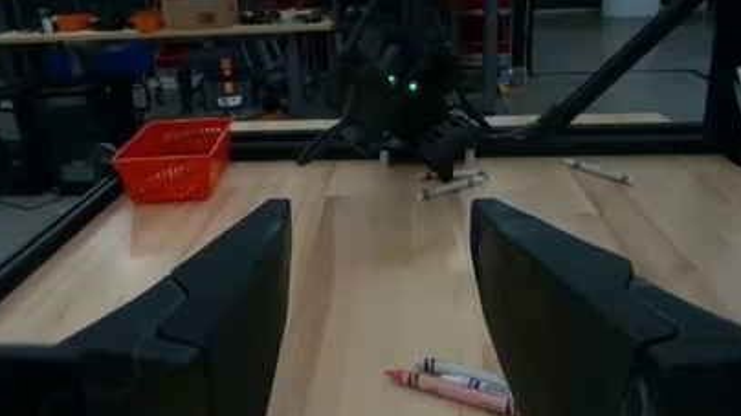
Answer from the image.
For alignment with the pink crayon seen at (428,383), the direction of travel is right.
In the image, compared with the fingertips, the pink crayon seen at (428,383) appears lower.
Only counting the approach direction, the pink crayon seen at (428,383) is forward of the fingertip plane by 19.5 centimetres.
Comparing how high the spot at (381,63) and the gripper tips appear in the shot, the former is higher.
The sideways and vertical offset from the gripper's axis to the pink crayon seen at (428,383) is 4.4 centimetres right and 22.1 centimetres down.
